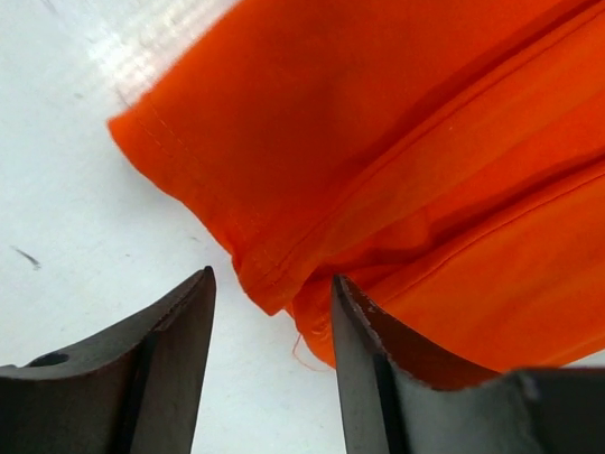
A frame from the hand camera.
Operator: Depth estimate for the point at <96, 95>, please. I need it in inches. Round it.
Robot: around 6 in
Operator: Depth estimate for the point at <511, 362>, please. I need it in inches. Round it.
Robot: around 8 in
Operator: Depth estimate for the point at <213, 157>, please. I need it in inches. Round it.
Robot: around 6 in
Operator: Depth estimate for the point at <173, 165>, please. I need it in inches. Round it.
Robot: around 6 in
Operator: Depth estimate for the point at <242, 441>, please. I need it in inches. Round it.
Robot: around 10 in
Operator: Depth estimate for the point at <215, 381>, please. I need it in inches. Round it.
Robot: around 9 in
